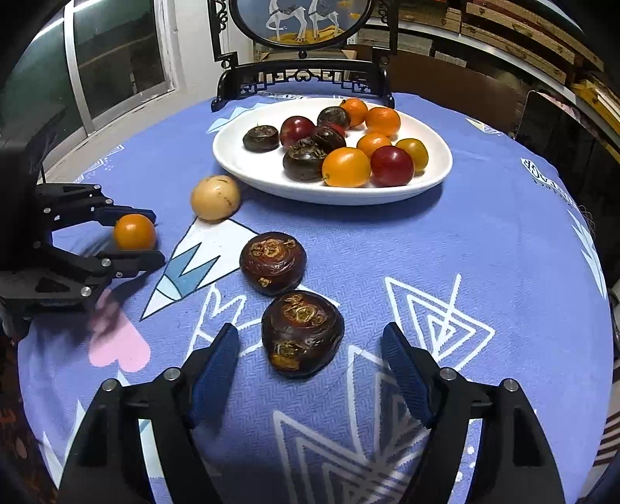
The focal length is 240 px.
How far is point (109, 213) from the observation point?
0.14 meters

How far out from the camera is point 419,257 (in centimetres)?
15.7

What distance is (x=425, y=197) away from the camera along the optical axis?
198mm

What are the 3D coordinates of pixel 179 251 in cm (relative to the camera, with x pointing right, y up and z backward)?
(-10.3, 1.0, -16.6)

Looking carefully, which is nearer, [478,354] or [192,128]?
[478,354]

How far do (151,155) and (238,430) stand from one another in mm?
390

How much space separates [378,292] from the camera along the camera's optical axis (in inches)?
5.61

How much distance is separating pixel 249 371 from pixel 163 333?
6.3 cm

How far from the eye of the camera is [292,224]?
0.18 meters

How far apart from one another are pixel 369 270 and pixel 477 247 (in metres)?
0.10

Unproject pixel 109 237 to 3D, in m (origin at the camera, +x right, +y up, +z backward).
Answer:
(-0.209, 0.028, -0.180)

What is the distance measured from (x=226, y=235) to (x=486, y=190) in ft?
0.90

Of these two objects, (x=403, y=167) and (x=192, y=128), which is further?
(x=192, y=128)

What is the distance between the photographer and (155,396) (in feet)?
0.18

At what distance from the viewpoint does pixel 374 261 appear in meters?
0.16

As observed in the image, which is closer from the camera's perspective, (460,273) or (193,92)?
(460,273)

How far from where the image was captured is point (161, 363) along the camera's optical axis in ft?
0.37

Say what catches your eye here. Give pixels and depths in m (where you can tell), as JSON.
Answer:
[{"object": "orange", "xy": [134, 231], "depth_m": 0.140}, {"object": "pale yellow fruit", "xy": [215, 197], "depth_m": 0.167}, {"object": "white plate", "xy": [310, 193], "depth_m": 0.154}, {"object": "black carved stand", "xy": [302, 19]}, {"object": "dark water chestnut", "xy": [302, 333]}]
